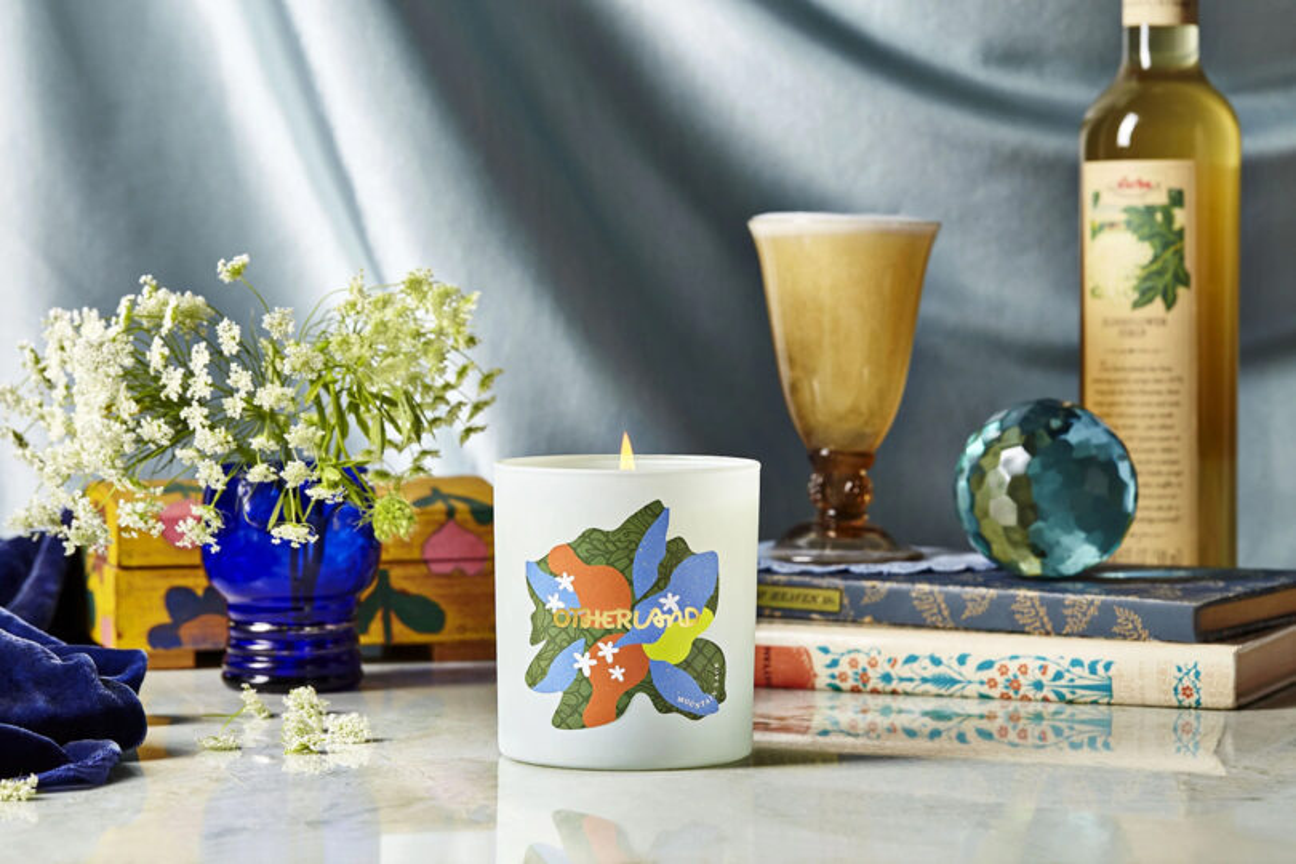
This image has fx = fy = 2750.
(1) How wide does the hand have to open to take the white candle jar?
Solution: around 3.1 in
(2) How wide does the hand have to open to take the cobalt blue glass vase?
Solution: around 2.8 in
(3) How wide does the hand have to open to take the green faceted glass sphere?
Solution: around 2.5 in
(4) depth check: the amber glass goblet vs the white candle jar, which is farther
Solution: the amber glass goblet
